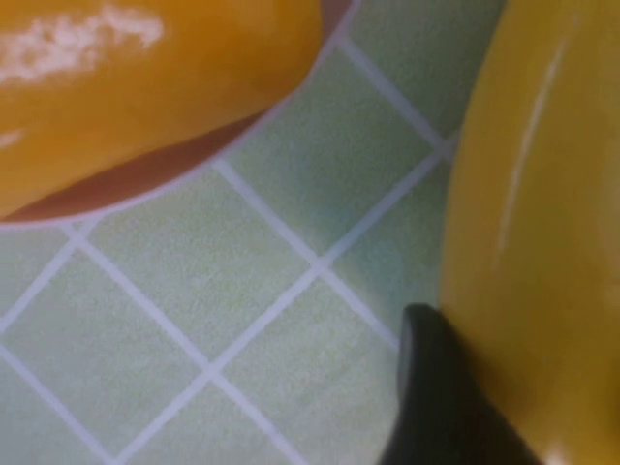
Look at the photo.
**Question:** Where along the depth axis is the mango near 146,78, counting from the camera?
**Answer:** I'd say 9.9 centimetres.

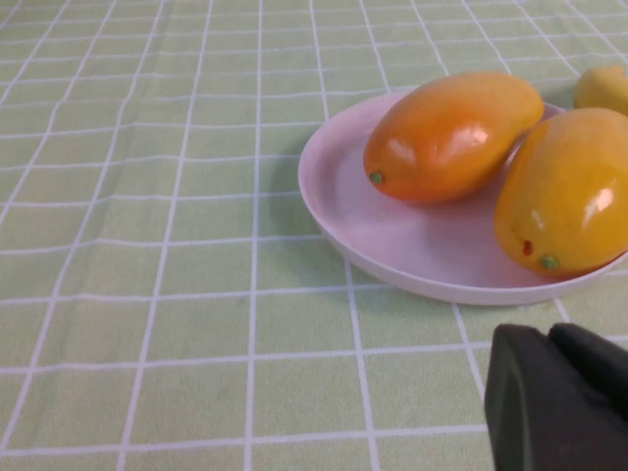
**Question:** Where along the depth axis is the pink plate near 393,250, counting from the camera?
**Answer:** I'd say 30.7 centimetres.

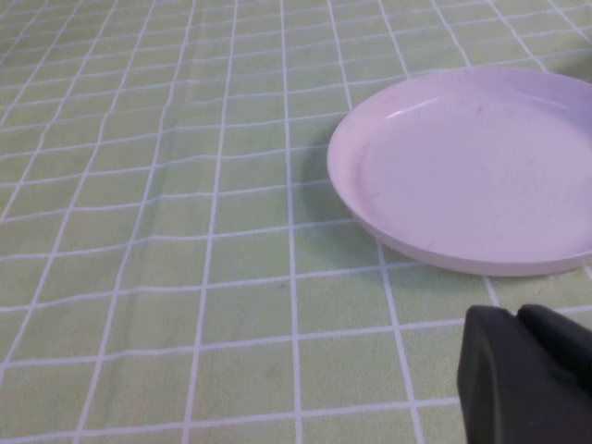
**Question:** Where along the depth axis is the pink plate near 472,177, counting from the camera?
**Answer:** I'd say 33.0 centimetres.

